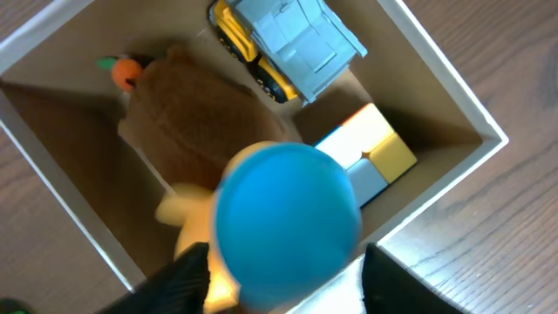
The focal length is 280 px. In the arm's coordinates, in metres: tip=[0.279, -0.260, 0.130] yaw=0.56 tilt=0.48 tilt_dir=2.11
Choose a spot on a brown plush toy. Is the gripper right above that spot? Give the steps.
Brown plush toy: at (198, 117)
Going straight down, the gripper lands at: (277, 257)
Error right in the image ~ -0.043 m
Error up in the image ~ 0.057 m
Image right, in the arm's axes = (cos(yaw), sin(yaw)) = (cos(0.56), sin(0.56)) = (0.847, 0.531)
Image up, in the arm's axes = (-sin(yaw), cos(yaw)) = (-0.531, 0.847)
Move = error right * image right + error up * image up = -0.043 * (0.847, 0.531) + 0.057 * (-0.531, 0.847) = (-0.067, 0.025) m
New position = tip + move = (0.279, -0.260) + (-0.067, 0.025) = (0.212, -0.235) m
Length of the move = sqrt((-0.067)**2 + 0.025**2) = 0.072 m
Lined up (within 0.02 m)? 0.072 >= 0.02, so no
